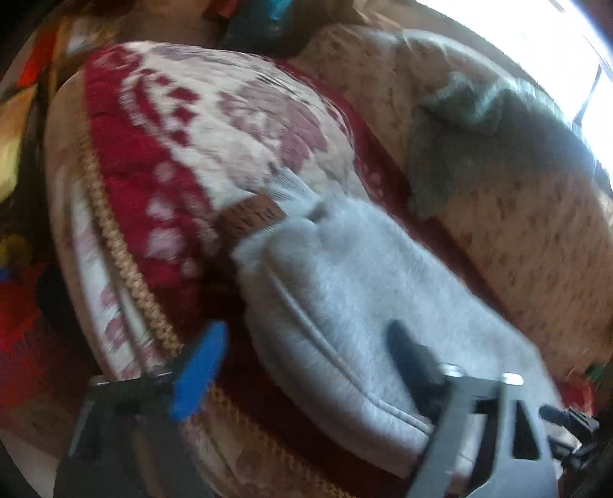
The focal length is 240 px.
The estimate for the length of the brown tag near [258, 211] is 4.5 cm.
